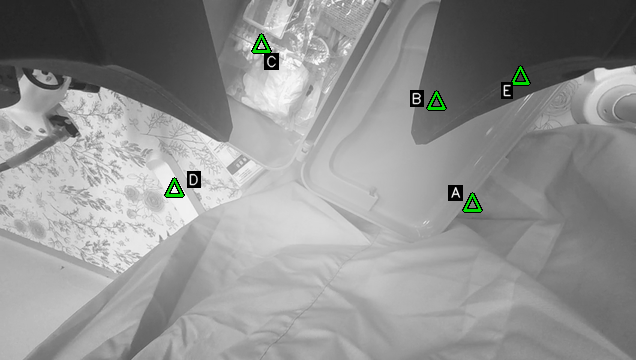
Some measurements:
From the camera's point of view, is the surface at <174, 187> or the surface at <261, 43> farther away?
the surface at <174, 187>
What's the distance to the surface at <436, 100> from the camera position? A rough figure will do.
~0.12 m
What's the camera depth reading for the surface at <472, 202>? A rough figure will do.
~0.39 m
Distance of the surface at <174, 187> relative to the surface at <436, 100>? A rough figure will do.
~0.44 m
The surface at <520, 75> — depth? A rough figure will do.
~0.07 m
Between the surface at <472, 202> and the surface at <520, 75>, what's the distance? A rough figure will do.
~0.35 m
